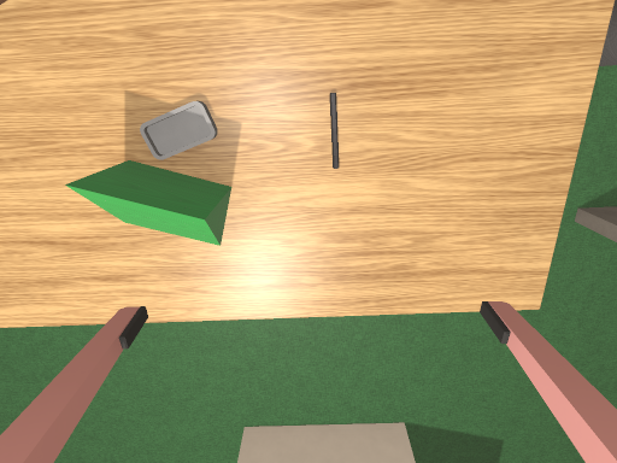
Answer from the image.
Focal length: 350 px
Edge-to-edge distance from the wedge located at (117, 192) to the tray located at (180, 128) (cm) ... 1.3
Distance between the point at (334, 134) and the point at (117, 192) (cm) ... 23.0
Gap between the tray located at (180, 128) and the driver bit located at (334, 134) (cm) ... 13.0
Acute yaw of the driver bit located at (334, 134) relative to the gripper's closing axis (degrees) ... 87
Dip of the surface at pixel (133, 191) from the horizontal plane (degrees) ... 90
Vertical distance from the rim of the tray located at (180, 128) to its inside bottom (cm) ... 0.8
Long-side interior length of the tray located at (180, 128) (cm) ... 7.0
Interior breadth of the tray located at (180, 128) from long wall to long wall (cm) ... 3.4
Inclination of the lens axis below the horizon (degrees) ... 68
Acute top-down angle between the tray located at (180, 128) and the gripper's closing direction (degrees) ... 20
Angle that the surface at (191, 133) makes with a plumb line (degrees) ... 90
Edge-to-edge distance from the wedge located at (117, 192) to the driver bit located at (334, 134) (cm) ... 12.5
